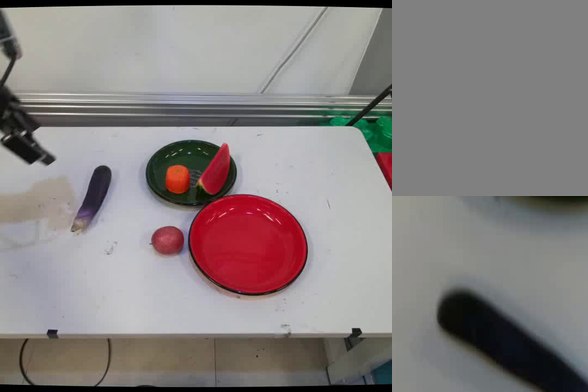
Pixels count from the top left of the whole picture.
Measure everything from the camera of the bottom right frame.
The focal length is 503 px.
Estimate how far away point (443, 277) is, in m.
0.45
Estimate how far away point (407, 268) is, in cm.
45.6
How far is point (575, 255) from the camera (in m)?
0.43
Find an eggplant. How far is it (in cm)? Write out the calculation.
Pixel: (536, 368)
Endpoints: (537, 390), (561, 358)
Span in the image = √((561 - 537)² + (390 - 358)²) = 40 px
Real span ≈ 3.2 cm
Distance from the camera = focal length × real span / span in the image = 503 × 3.2 / 40 = 40.2 cm
